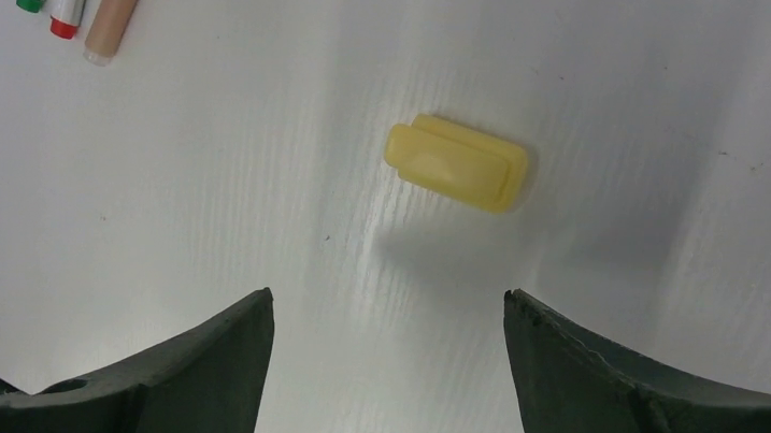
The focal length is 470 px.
> Fingertips to the red cap at (x=60, y=29), what's the distance?
Close to 0.201m.
